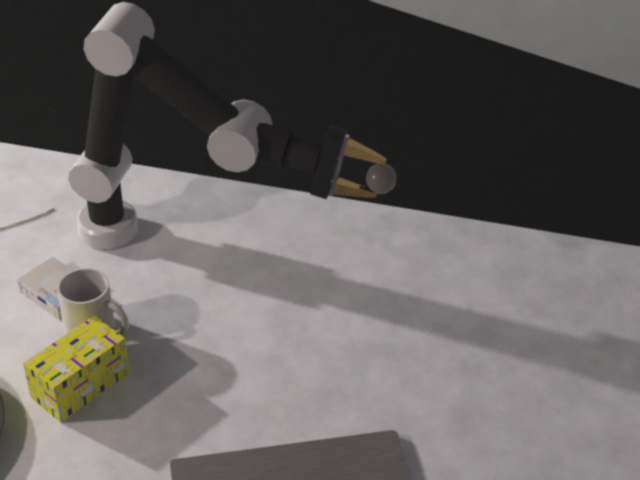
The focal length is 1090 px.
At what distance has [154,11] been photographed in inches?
149.92

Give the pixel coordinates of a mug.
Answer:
(87, 290)

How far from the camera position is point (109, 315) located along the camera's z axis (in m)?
1.573

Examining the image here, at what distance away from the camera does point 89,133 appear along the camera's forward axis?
1620mm

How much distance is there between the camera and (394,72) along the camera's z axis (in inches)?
140.45

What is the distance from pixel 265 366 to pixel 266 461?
17.6cm

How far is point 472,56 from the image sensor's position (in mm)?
3655

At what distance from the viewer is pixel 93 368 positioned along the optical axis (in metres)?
1.479

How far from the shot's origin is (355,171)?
10.403 ft

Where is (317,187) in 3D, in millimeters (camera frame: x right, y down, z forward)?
(-4, -74, 1546)

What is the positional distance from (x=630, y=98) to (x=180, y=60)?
57.39 inches

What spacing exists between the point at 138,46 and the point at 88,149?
0.215 metres

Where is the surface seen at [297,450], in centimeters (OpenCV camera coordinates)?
(-3.0, 27.8, 144.5)

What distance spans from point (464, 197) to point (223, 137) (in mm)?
1664

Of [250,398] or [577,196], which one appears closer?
[250,398]

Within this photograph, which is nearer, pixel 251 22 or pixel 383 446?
pixel 383 446

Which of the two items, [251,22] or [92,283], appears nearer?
[92,283]

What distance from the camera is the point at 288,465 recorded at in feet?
4.679
